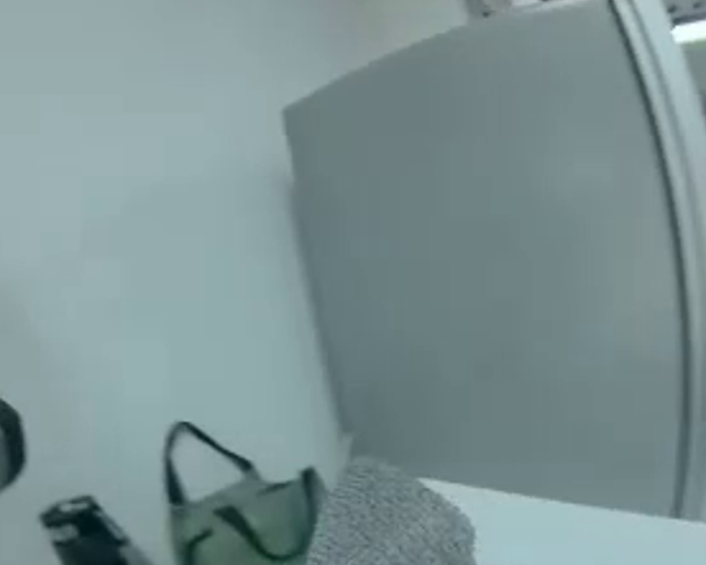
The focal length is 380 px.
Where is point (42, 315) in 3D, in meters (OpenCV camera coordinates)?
(-0.429, 0.018, 0.455)

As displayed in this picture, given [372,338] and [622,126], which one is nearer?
[622,126]

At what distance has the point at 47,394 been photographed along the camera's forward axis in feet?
1.404

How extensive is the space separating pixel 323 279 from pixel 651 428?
1.783ft

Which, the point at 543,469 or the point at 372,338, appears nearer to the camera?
the point at 543,469

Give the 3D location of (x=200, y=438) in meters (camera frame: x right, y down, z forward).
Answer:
(-0.252, 0.245, 0.570)

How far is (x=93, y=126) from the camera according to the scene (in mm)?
581

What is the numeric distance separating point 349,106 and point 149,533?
0.742 meters

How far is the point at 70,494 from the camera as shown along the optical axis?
40.3cm

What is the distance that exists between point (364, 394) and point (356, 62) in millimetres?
1016

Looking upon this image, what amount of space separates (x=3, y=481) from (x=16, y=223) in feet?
1.872

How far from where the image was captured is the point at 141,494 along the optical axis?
473 mm

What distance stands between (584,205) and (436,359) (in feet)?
0.966

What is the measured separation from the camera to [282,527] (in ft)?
1.414

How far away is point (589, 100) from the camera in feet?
1.524

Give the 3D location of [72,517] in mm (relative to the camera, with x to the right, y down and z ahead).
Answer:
(-317, 240, 312)

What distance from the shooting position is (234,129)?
80.2 cm

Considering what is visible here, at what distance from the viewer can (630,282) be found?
1.461 feet

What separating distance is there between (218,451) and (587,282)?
613 millimetres

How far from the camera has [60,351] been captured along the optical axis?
0.460 metres
